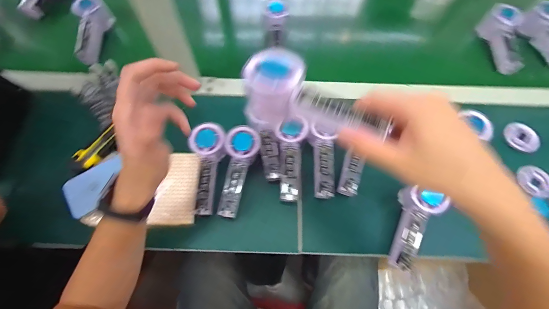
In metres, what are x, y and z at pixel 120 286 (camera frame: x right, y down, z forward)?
(-0.209, 0.178, 0.345)

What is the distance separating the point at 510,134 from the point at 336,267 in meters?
0.434

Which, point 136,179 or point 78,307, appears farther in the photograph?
point 78,307

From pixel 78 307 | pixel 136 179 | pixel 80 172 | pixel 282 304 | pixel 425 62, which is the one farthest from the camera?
pixel 425 62

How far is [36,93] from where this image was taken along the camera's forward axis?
488mm

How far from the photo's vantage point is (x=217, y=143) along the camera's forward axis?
42.1cm

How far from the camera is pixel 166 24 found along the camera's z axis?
1.293 ft

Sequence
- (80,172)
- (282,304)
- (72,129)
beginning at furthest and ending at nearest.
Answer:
1. (282,304)
2. (72,129)
3. (80,172)

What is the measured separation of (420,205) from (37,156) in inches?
26.87

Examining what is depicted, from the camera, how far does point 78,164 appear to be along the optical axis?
1.498 ft

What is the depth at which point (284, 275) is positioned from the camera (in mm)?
1008

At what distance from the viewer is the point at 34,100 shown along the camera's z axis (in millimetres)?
478

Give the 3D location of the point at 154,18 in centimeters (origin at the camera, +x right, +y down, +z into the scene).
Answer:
(-17.7, -20.2, 37.8)

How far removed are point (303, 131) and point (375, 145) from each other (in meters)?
0.207

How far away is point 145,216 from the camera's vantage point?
12.87 inches

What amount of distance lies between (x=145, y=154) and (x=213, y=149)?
0.569ft

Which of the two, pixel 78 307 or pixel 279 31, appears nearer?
pixel 78 307

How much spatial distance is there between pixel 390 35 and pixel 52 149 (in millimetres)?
2381

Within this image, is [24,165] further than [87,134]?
No

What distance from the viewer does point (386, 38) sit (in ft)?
7.124

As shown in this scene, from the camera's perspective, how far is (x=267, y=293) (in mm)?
1005

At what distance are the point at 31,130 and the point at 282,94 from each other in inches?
20.48

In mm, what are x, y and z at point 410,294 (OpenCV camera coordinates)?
(507, 519, 949)
